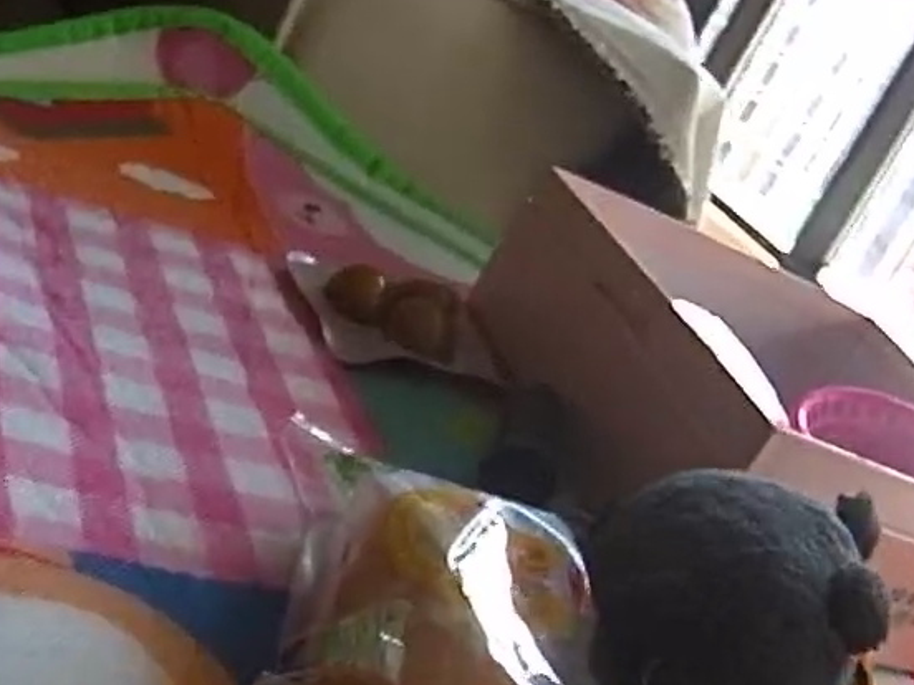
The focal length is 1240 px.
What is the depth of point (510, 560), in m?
0.26
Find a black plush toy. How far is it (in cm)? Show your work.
Pixel: (734, 598)
Edge pixels: (593, 644), (886, 627)
Apparent size = √((886 − 593)² + (644 − 627)²) = 293 px
True size ≈ 6.5 cm
Depth = focal length × true size / apparent size = 1240 × 6.5 / 293 = 27.5 cm
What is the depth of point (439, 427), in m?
0.40
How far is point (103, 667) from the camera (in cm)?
24.1
